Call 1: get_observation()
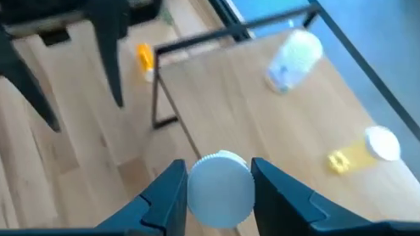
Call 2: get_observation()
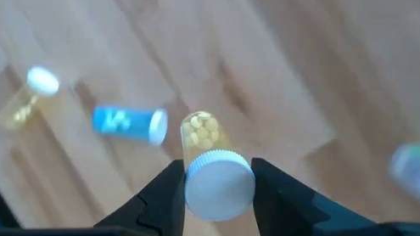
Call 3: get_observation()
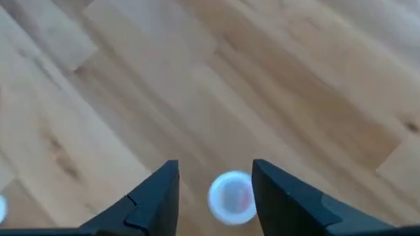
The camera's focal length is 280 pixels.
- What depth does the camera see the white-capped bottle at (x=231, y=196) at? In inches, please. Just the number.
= 6.7
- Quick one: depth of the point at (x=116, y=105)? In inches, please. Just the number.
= 10.1
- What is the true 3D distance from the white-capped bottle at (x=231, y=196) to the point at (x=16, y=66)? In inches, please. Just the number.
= 10.2
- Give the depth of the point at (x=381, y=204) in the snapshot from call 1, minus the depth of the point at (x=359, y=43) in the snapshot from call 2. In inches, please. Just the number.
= 1.9
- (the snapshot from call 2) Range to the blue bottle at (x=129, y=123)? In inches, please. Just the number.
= 9.3
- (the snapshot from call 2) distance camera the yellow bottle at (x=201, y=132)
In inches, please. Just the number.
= 6.1
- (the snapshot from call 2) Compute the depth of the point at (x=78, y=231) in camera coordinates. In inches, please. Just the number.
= 1.4
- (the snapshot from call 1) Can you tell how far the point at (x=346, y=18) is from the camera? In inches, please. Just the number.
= 77.8
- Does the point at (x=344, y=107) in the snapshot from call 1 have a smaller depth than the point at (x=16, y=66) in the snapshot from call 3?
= no
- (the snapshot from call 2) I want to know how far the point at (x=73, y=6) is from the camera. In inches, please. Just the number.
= 9.8
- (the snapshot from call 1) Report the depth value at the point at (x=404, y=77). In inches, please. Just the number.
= 72.9
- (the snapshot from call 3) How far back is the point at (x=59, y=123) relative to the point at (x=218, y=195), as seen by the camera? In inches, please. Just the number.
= 3.3
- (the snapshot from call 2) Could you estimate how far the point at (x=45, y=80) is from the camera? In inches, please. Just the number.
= 9.6
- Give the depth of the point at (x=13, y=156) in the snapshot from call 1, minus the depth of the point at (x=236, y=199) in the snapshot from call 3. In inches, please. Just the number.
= 7.1
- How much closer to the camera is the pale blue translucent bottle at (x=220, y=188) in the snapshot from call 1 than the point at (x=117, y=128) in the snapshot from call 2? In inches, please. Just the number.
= 5.7
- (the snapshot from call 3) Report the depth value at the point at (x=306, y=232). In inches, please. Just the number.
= 2.7
